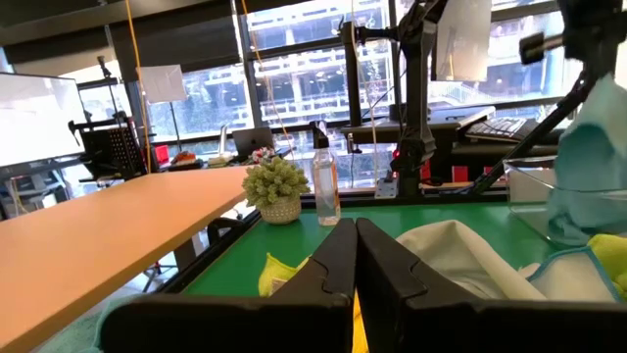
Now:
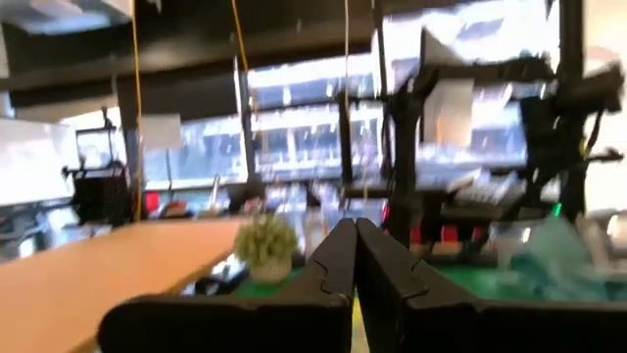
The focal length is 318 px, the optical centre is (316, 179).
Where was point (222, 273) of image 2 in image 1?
[233, 214]
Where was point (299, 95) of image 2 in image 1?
[302, 38]
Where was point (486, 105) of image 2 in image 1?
[503, 38]
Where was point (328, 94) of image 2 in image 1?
[333, 33]
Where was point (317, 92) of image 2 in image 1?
[322, 33]
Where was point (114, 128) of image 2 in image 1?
[114, 80]
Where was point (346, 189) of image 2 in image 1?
[354, 132]
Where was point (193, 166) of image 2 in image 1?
[199, 116]
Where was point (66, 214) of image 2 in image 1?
[80, 169]
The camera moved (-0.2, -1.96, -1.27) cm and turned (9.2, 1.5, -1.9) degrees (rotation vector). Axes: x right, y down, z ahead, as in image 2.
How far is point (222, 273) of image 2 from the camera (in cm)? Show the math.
Match in image 1: (233, 214)
Lens distortion: small
With the camera's turn undone = (233, 214) rotated by (-9.2, -1.5, 1.9) degrees = (219, 264)
Disparity in y = 264 − 273 = -9 px, too small to triangulate
Depth by eye ≈ 72.6 cm
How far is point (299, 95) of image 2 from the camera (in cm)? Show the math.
Match in image 1: (302, 38)
Lens distortion: small
With the camera's turn undone = (302, 38) rotated by (-9.2, -1.5, 1.9) degrees = (298, 95)
Disparity in x = 298 − 299 = -1 px, too small to triangulate
Depth by eye ≈ 360.0 cm
